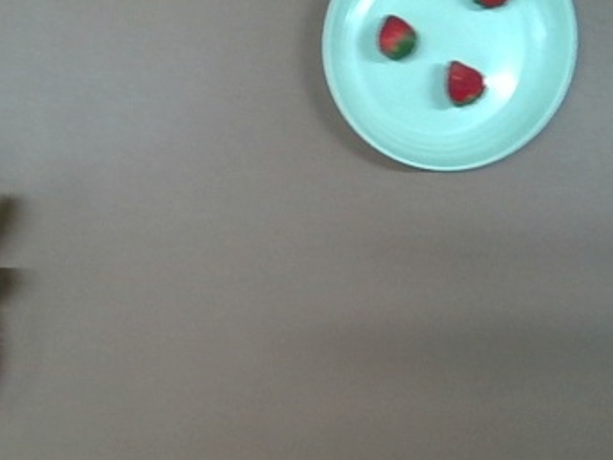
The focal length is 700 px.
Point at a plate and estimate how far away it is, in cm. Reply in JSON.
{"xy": [529, 115], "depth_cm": 56.3}
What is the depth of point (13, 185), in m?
0.598
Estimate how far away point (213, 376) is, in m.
0.614
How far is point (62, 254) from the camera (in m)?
0.604
